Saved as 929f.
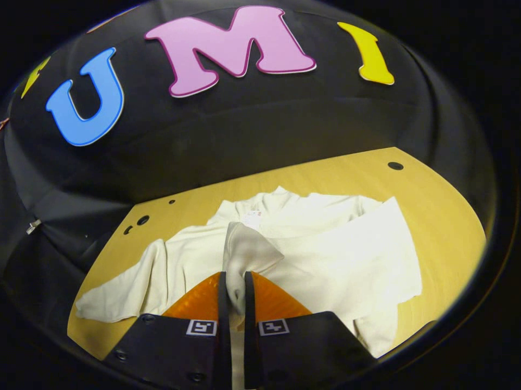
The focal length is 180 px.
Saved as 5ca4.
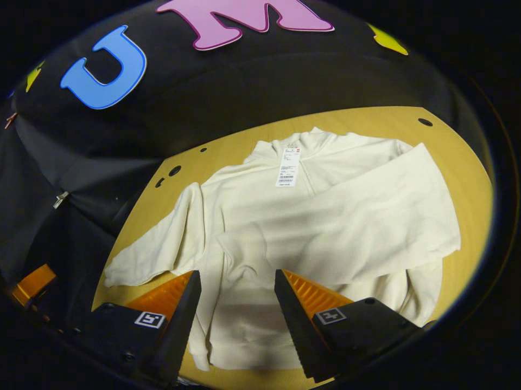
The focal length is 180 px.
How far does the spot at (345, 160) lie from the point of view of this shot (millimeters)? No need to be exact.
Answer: 305
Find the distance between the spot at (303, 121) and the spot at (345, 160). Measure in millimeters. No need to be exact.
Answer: 258
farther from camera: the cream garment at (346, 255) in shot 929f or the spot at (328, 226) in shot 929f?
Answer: spot at (328, 226) in shot 929f
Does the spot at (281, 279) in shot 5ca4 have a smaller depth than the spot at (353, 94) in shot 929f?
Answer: yes
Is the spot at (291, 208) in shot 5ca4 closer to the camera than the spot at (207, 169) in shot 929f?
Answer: yes
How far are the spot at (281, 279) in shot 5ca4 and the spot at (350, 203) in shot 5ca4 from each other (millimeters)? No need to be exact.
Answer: 167
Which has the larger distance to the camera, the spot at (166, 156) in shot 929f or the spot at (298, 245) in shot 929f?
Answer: spot at (166, 156) in shot 929f
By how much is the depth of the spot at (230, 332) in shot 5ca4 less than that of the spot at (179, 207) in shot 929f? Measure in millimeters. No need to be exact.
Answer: 364
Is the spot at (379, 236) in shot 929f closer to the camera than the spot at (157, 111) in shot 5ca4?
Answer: yes
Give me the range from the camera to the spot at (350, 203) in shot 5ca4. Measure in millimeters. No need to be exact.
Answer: 234
